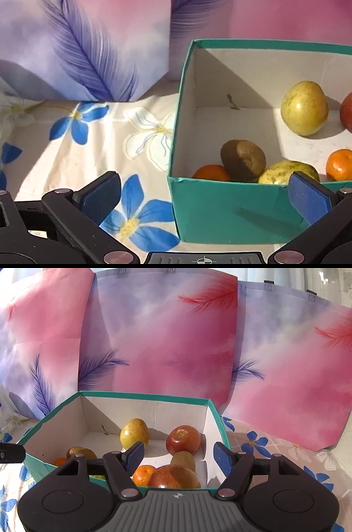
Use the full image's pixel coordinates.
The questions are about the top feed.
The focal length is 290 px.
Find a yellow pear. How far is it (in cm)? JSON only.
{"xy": [304, 107], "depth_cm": 34.7}
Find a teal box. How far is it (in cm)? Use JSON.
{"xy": [226, 211], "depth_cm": 21.0}
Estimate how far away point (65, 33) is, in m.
0.371
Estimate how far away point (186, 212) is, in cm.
21.7
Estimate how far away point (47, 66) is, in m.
0.390
